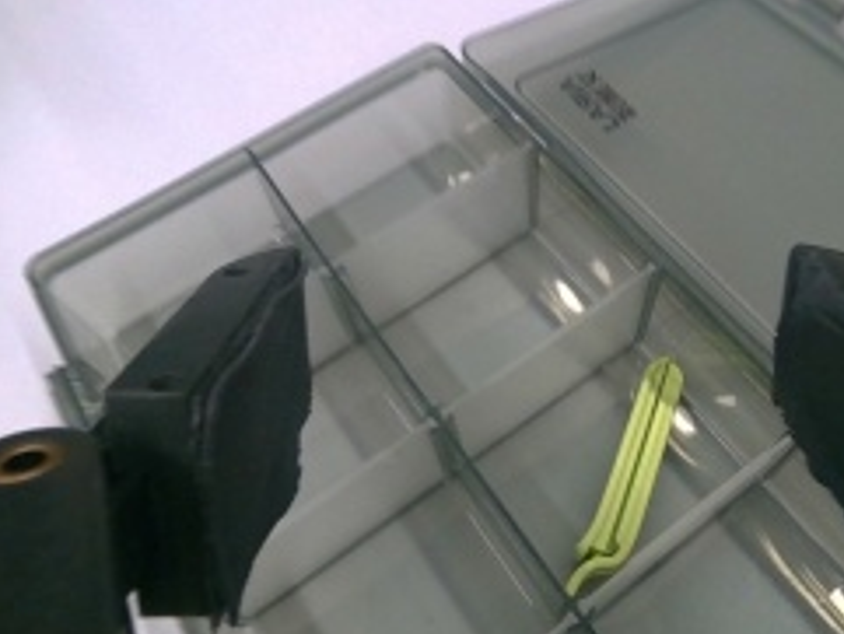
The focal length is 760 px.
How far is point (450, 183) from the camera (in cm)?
25.1
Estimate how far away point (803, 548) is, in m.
0.185
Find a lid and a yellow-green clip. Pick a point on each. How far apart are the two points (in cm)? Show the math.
Lid: pixel (768, 131), depth ~ 24.8 cm
Yellow-green clip: pixel (607, 544), depth ~ 18.5 cm
Gap across the image ~ 12.7 cm
Depth gap = 24.8 - 18.5 = 6.3 cm
Straight-line distance = sqrt(gap across the image**2 + depth gap**2) = sqrt(12.7**2 + 6.3**2) = 14.2 cm
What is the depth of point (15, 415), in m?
0.217
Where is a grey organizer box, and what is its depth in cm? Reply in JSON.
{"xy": [544, 201], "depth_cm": 22.5}
